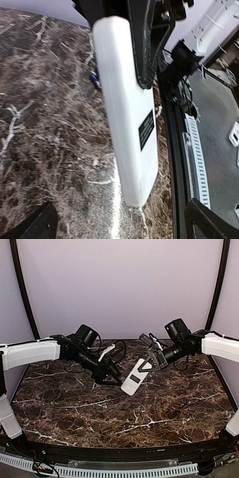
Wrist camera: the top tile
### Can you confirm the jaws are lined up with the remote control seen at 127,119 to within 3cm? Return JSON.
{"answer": false}

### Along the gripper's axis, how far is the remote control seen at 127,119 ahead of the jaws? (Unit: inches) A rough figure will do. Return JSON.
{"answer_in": 1}

